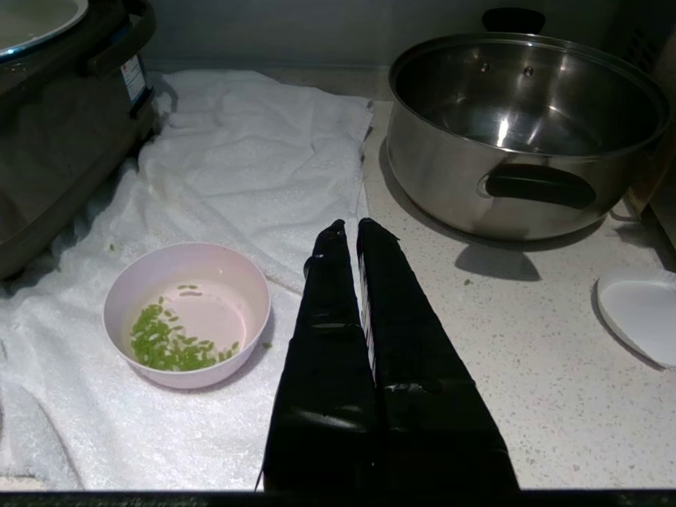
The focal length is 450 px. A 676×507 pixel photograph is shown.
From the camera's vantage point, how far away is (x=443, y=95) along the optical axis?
0.476 metres

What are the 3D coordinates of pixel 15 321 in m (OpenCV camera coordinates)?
(-0.242, 0.051, 0.331)

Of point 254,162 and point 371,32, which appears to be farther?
point 371,32

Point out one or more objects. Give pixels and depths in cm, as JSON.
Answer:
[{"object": "bowl", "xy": [187, 313], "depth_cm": 34.9}]

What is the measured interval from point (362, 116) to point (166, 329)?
0.307 m

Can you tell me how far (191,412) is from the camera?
30.5 centimetres

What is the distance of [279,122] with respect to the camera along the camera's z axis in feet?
1.626

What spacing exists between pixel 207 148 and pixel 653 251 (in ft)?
1.400

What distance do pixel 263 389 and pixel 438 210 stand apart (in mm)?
210

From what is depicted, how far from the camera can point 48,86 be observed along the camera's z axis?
334 mm

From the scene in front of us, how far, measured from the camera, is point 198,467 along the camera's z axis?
0.282 m

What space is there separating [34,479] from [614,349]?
409 millimetres

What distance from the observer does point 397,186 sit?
44.2 cm

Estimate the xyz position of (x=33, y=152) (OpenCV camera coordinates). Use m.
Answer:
(-0.228, -0.076, 0.333)

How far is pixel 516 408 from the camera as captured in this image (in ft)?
1.038

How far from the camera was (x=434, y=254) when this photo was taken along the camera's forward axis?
1.288 feet

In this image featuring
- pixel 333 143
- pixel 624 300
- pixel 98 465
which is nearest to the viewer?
pixel 98 465

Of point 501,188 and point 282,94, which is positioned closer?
point 501,188
